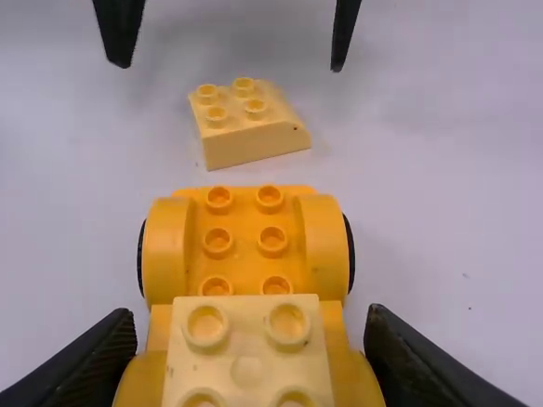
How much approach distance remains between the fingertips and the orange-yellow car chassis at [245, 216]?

Approximately 0.027m

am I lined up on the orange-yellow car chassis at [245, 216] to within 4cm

Yes

